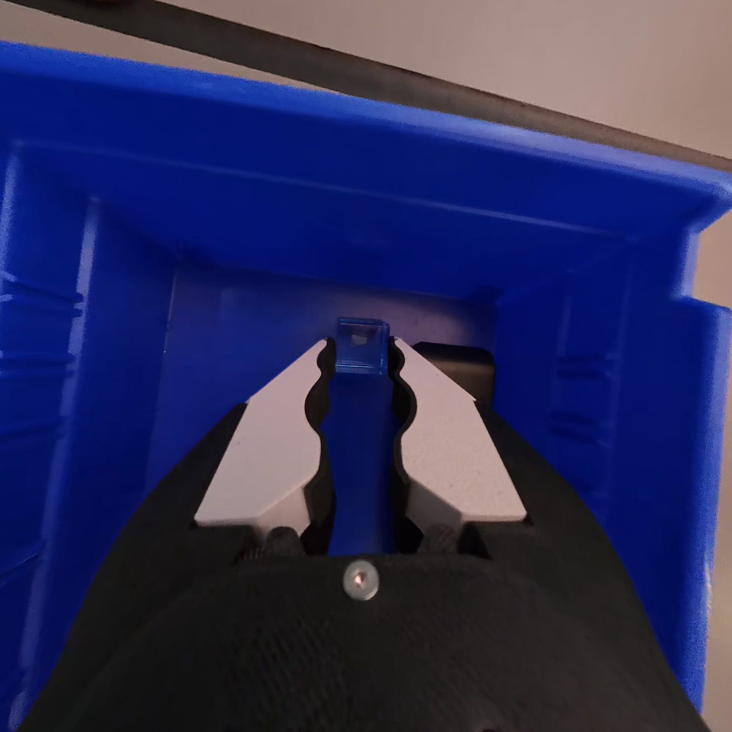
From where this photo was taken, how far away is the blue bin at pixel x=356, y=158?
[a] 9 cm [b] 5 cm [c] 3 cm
[a] 9 cm
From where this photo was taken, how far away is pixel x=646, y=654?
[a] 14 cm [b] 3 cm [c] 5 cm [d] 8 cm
[c] 5 cm
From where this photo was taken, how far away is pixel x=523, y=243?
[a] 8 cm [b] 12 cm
[b] 12 cm
